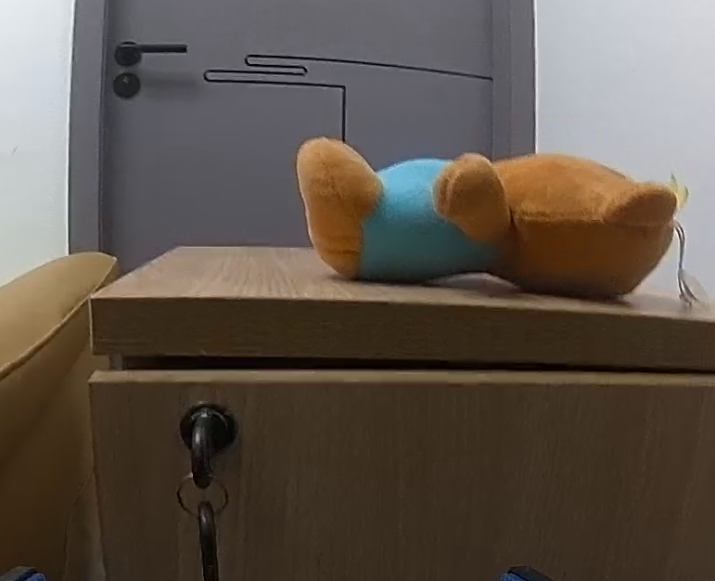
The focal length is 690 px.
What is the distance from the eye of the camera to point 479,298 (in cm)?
31.1

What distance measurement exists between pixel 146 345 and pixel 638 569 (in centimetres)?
26.3

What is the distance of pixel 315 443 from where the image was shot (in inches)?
10.80

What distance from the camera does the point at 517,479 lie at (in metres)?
0.292

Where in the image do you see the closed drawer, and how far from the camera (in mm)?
(466, 512), 291 mm

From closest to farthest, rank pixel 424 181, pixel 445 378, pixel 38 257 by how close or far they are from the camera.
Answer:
pixel 445 378 < pixel 424 181 < pixel 38 257

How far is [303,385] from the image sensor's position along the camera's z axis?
0.888ft

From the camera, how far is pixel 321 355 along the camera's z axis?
11.07 inches

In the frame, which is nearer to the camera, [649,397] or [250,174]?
[649,397]

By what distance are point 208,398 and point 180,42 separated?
1.169m

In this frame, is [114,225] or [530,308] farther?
[114,225]

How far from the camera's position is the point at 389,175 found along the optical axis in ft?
1.148

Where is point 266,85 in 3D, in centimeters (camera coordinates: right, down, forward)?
(-17.0, -40.7, 132.1)

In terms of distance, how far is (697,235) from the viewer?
0.924 meters

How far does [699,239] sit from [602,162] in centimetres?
29.1

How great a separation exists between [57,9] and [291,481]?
1195 mm

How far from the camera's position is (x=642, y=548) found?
0.312 metres

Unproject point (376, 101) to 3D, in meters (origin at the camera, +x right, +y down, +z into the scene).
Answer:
(0.043, -0.386, 1.381)
